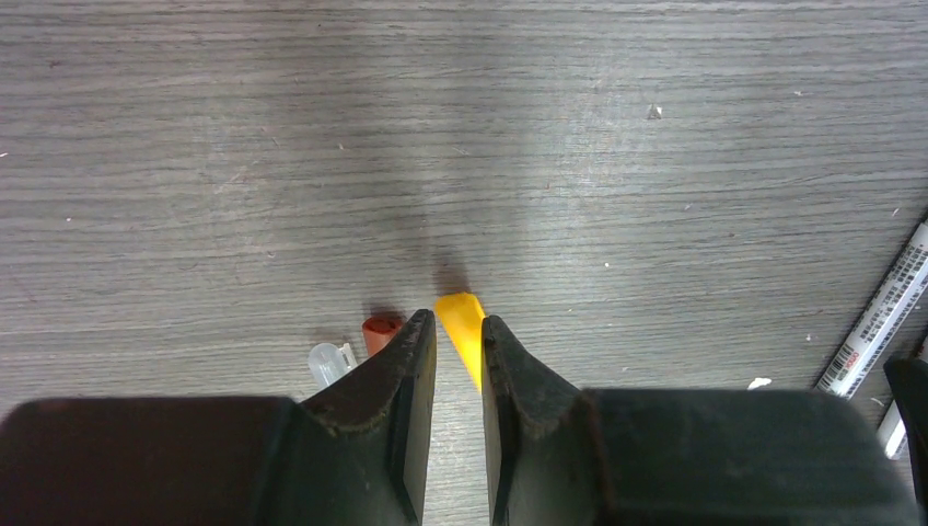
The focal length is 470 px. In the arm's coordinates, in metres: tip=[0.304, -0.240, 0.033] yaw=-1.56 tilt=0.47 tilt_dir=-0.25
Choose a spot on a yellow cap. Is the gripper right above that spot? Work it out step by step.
Yellow cap: pixel (459, 309)
Where the gripper would land: (452, 306)
Error right in the image ≈ 0.002 m
Error up in the image ≈ -0.001 m
Image right, in the arm's axes = (cos(yaw), sin(yaw)) = (cos(-1.56), sin(-1.56)) = (0.011, -1.000)
Image up, in the arm's axes = (-sin(yaw), cos(yaw)) = (1.000, 0.011)
Move = error right × image right + error up × image up = 0.002 × (0.011, -1.000) + (-0.001) × (1.000, 0.011) = (-0.001, -0.002) m
Goal = tip + move = (0.304, -0.240) + (-0.001, -0.002) = (0.303, -0.242) m
Length of the move = √((-0.001)² + (-0.002)²) = 0.002 m
Lined up (within 0.02 m)? 0.002 < 0.02, so yes
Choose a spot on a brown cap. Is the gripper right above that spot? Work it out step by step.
Brown cap: pixel (381, 328)
Where the gripper would land: (452, 306)
Error right in the image ≈ -0.024 m
Error up in the image ≈ -0.008 m
Image right, in the arm's axes = (cos(yaw), sin(yaw)) = (cos(-1.56), sin(-1.56)) = (0.011, -1.000)
Image up, in the arm's axes = (-sin(yaw), cos(yaw)) = (1.000, 0.011)
Move = error right × image right + error up × image up = -0.024 × (0.011, -1.000) + (-0.008) × (1.000, 0.011) = (-0.008, 0.024) m
Goal = tip + move = (0.304, -0.240) + (-0.008, 0.024) = (0.296, -0.216) m
Length of the move = √((-0.008)² + 0.024²) = 0.025 m
Lined up (within 0.02 m)? 0.025 ≥ 0.02, so no
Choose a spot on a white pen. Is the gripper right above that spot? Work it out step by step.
White pen: pixel (878, 323)
Where the gripper would land: (452, 306)
Error right in the image ≈ 0.163 m
Error up in the image ≈ -0.017 m
Image right, in the arm's axes = (cos(yaw), sin(yaw)) = (cos(-1.56), sin(-1.56)) = (0.011, -1.000)
Image up, in the arm's axes = (-sin(yaw), cos(yaw)) = (1.000, 0.011)
Move = error right × image right + error up × image up = 0.163 × (0.011, -1.000) + (-0.017) × (1.000, 0.011) = (-0.015, -0.163) m
Goal = tip + move = (0.304, -0.240) + (-0.015, -0.163) = (0.289, -0.403) m
Length of the move = √((-0.015)² + (-0.163)²) = 0.164 m
Lined up (within 0.02 m)? 0.164 ≥ 0.02, so no
